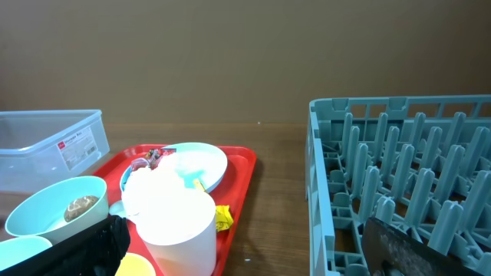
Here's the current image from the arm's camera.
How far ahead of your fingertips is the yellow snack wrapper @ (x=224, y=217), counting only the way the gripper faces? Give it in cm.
Something like 18.4 centimetres.
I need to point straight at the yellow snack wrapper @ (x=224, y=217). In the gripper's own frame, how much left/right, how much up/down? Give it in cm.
It's 2.6 centimetres to the left and 16.2 centimetres down.
